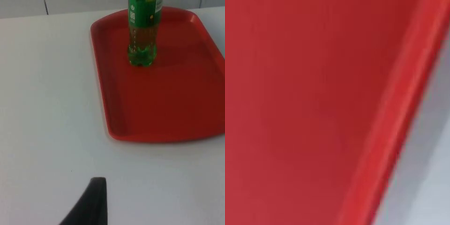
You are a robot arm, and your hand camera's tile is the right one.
Work out how far the point at (422, 36) is from the camera's viewpoint. [millimeters]
210
Let me know whether the point at (350, 183) is farther from the camera than 100 mm.
Yes.
I'd like to know the distance between the point at (449, 52) and the point at (350, 183). [millimeters]
53
How far back from the lens is the point at (449, 52) in millimeters?
210
